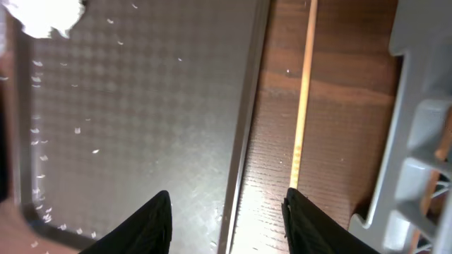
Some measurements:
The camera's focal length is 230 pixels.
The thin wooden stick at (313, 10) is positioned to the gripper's right.
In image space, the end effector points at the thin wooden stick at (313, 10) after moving up.
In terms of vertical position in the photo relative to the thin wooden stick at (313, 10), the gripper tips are further down.
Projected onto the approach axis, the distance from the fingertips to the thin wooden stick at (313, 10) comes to 165 mm.
